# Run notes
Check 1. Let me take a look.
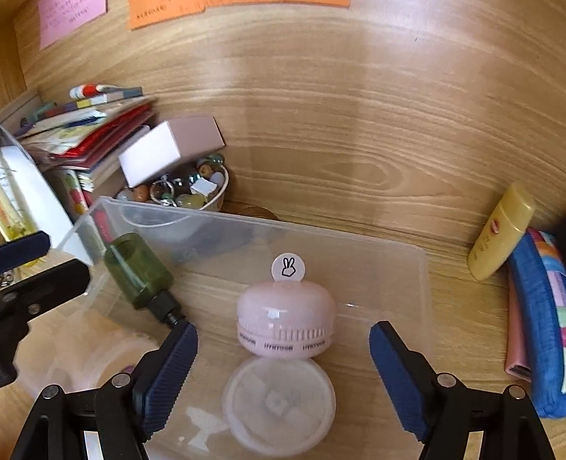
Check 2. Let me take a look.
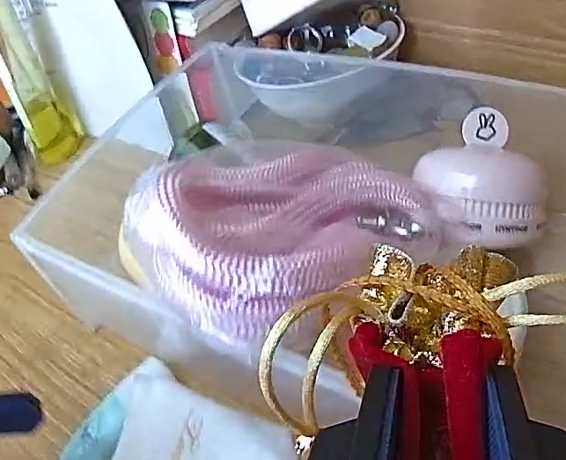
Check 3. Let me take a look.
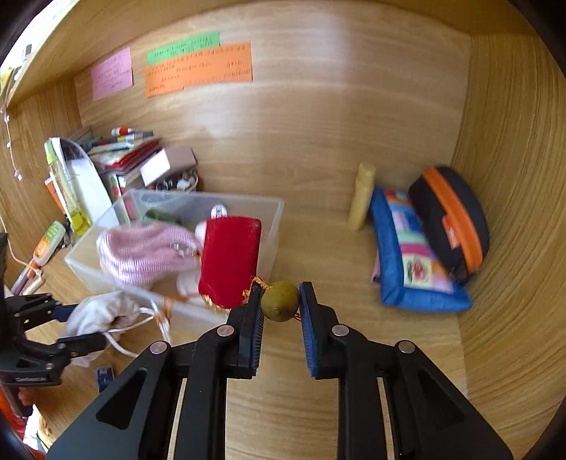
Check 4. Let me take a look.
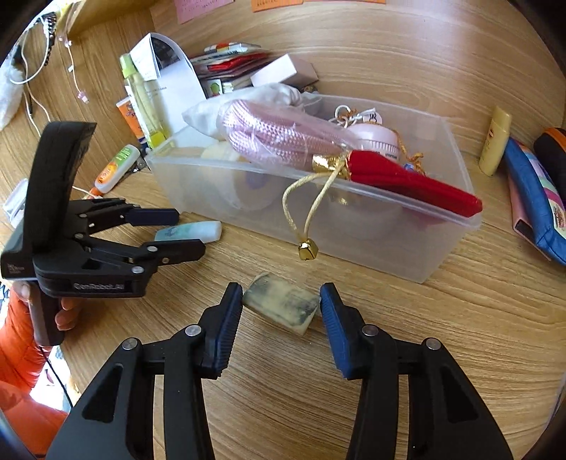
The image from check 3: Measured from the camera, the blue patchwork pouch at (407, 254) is 20 cm away.
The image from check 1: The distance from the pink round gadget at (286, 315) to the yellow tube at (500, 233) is 20 cm.
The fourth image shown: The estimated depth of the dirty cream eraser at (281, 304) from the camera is 11 cm.
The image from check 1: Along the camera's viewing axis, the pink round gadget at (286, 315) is 14 cm out.
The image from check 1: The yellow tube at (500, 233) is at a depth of 18 cm.
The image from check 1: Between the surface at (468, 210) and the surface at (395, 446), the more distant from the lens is the surface at (468, 210).
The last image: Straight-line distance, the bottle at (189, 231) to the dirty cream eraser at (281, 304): 11 cm.
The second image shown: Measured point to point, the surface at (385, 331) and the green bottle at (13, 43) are 38 cm apart.
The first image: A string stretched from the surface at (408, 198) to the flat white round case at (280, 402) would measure 21 cm.
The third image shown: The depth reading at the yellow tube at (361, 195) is 27 cm.
